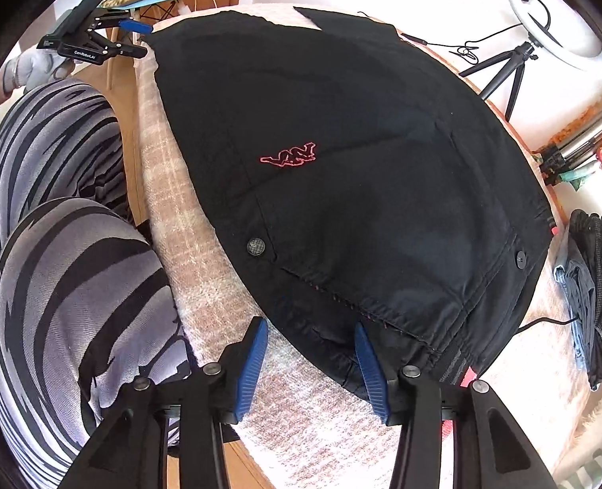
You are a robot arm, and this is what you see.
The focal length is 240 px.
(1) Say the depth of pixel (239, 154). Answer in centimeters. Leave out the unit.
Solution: 15
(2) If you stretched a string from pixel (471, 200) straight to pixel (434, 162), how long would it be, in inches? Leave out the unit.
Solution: 2
